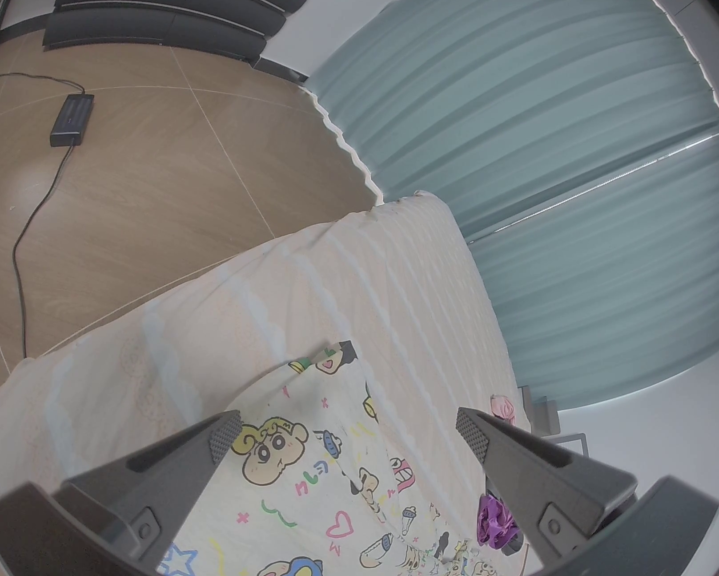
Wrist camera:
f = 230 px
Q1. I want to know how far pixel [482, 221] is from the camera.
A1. 133.9 cm

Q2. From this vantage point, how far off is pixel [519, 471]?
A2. 4.9 cm

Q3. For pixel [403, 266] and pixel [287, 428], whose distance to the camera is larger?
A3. pixel [403, 266]

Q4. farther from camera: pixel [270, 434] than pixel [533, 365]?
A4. no

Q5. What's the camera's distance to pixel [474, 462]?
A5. 38.5 cm

